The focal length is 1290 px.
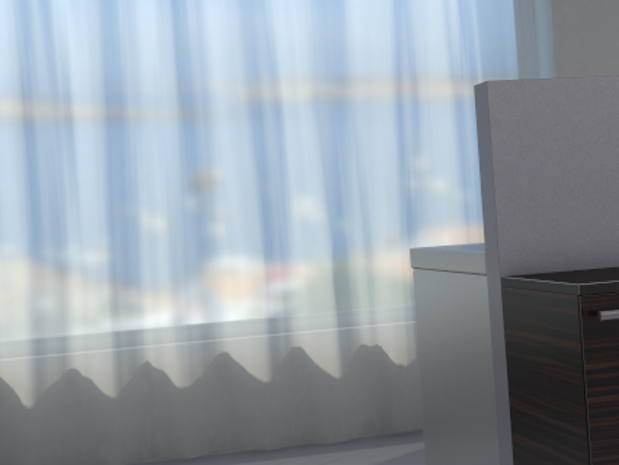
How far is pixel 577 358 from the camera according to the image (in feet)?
8.10

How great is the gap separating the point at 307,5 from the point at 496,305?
3.10 meters

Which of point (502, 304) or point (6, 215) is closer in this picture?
point (502, 304)

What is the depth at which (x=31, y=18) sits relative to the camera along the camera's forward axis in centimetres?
562

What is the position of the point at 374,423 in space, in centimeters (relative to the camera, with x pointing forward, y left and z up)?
(591, -30, -87)

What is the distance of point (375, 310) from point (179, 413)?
3.22ft

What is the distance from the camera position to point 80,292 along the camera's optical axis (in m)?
5.66

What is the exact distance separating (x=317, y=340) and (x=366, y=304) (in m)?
0.28

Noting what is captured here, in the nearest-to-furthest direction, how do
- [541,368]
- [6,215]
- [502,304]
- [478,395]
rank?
[541,368] < [502,304] < [478,395] < [6,215]

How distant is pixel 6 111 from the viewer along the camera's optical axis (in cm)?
557

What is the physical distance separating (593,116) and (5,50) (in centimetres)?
330

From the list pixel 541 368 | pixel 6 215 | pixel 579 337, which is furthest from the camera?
pixel 6 215

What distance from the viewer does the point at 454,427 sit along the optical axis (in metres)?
3.38

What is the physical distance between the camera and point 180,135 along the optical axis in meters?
5.68

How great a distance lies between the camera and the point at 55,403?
5640 mm

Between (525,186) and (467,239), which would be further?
(467,239)

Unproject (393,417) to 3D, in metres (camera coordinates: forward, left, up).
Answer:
(5.86, -0.38, -0.84)

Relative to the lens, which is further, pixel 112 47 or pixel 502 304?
pixel 112 47

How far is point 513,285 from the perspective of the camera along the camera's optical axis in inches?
111

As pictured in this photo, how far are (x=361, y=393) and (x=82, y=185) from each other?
154 cm

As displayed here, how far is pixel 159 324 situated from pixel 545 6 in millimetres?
2317

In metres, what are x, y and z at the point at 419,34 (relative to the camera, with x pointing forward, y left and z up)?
(5.93, -0.51, 0.92)

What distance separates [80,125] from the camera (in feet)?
18.6
